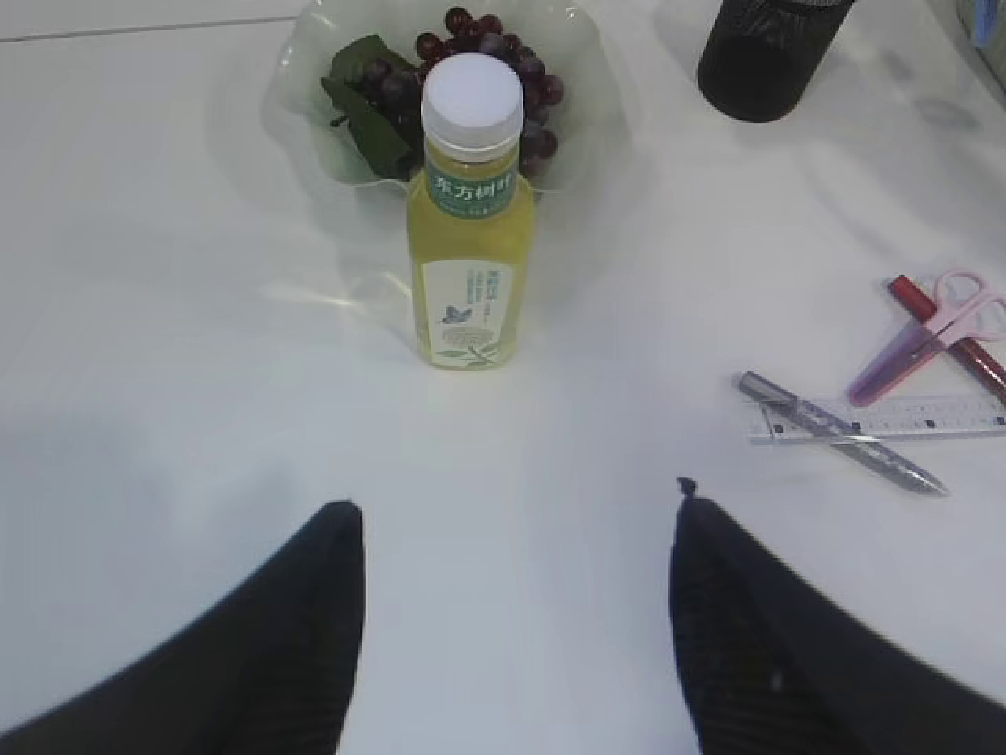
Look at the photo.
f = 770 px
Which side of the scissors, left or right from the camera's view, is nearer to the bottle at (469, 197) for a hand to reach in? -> left
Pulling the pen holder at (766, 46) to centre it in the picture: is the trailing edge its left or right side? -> right
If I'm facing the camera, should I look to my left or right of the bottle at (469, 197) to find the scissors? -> left
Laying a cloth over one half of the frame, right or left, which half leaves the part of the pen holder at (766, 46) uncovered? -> left
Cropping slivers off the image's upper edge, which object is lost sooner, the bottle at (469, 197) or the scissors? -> the bottle
